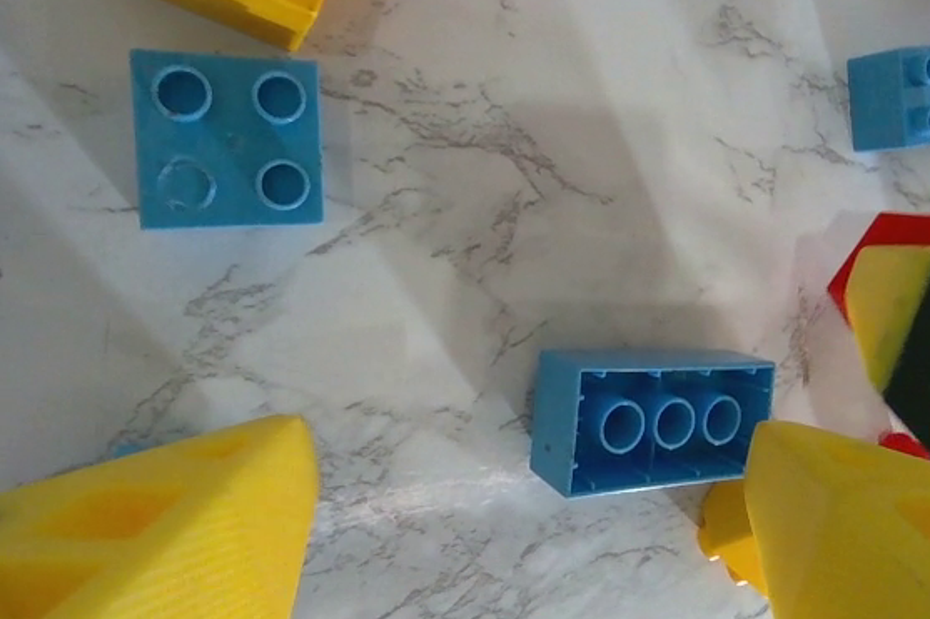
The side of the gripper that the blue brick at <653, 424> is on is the right.
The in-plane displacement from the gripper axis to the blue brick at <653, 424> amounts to 3.0 cm to the right and 4.5 cm down.
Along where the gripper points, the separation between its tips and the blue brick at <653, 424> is 5.2 cm.
